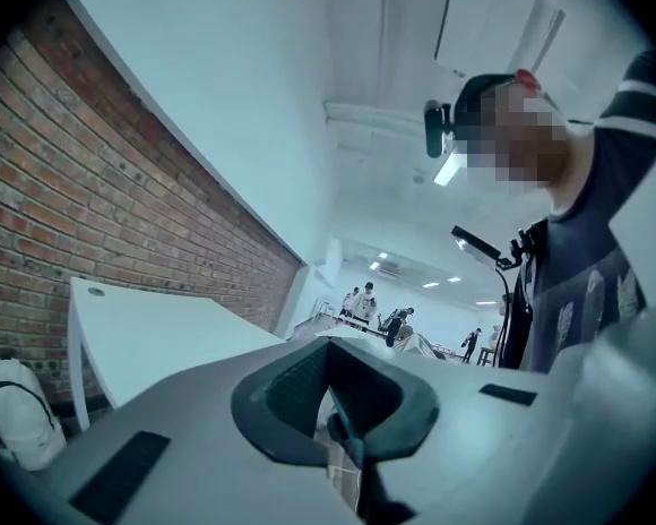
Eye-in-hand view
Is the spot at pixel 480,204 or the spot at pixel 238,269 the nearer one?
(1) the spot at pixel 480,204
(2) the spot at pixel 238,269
2
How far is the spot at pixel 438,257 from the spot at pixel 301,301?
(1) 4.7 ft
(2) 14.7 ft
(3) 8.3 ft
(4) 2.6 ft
3
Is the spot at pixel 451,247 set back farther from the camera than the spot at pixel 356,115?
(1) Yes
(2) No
1
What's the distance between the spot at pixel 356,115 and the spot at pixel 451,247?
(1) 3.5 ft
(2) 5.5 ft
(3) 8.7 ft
3
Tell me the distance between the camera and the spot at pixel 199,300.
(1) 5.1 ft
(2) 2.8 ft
2
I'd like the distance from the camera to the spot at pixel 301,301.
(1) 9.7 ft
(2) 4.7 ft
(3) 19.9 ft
1
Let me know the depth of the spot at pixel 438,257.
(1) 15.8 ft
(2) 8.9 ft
2
